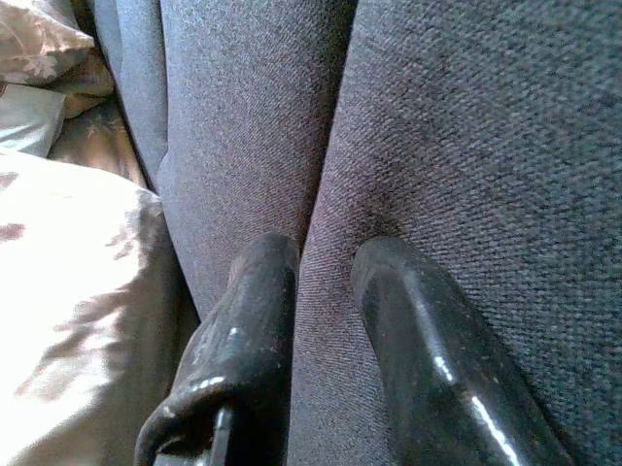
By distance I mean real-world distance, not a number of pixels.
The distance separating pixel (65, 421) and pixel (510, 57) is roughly 413 mm.
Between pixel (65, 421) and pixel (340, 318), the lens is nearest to pixel (340, 318).
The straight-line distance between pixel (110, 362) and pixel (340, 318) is 344 mm.
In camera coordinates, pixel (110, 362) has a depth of 388 mm.
